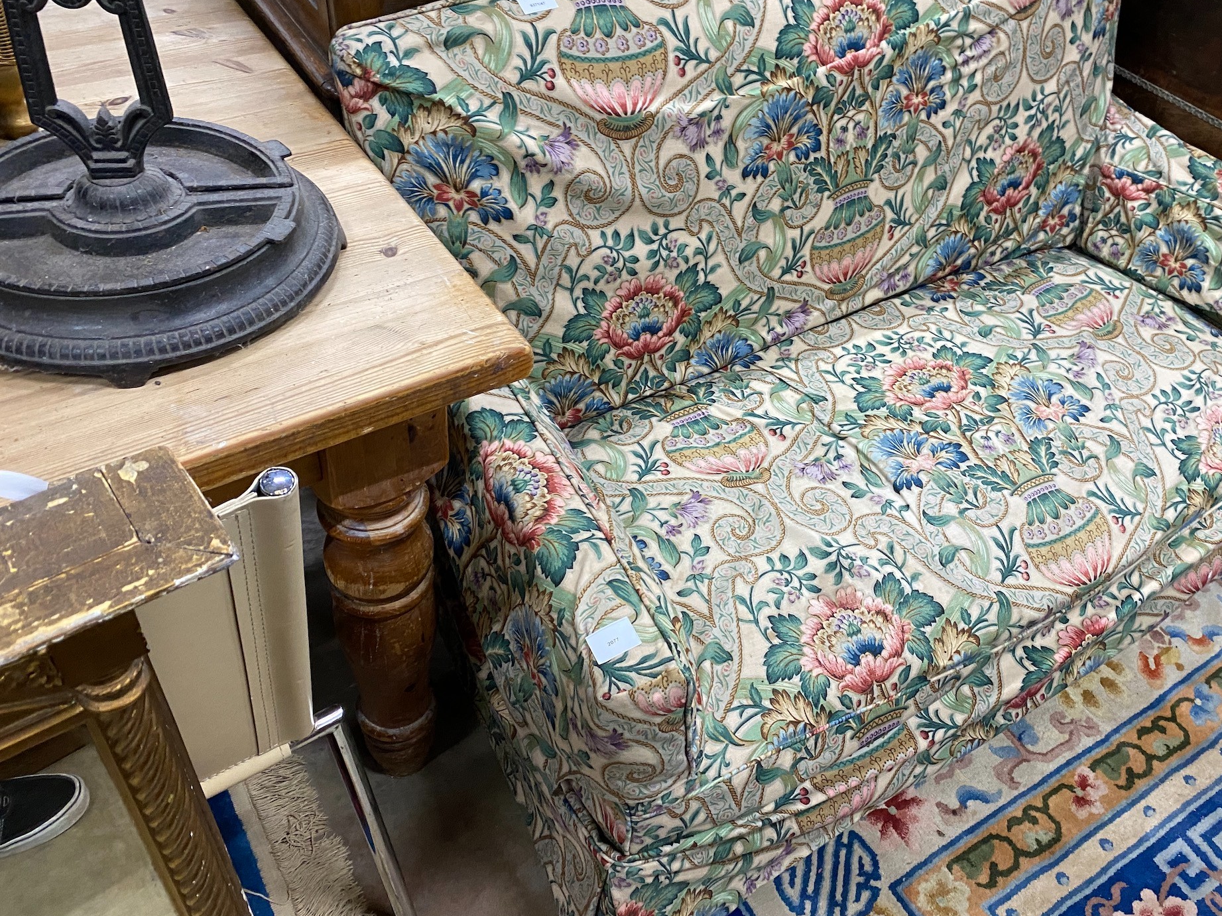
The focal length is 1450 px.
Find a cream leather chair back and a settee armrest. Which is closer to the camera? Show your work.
Cream leather chair back: at (239, 642), depth ≈ 150.6 cm
Settee armrest: at (555, 614), depth ≈ 173.5 cm
Compare the depths: 150.6 < 173.5
Closer: cream leather chair back
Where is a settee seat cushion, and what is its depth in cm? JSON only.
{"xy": [952, 498], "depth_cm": 220.6}
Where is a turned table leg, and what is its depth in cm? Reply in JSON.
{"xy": [386, 578], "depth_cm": 187.2}
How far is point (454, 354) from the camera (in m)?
1.64
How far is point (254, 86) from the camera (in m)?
2.01
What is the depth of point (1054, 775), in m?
2.40
